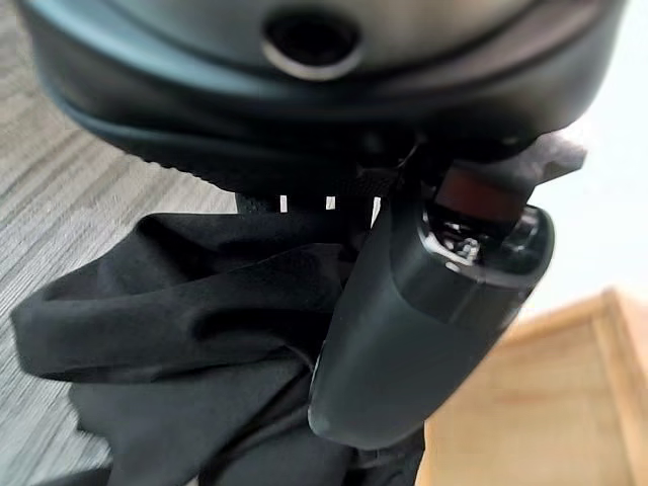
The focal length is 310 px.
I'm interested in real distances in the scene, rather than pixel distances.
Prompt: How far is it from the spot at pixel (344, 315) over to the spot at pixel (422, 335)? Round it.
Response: 1 in

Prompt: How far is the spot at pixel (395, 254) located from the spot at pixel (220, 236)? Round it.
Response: 3 in

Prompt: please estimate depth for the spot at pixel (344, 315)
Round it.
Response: 3 in

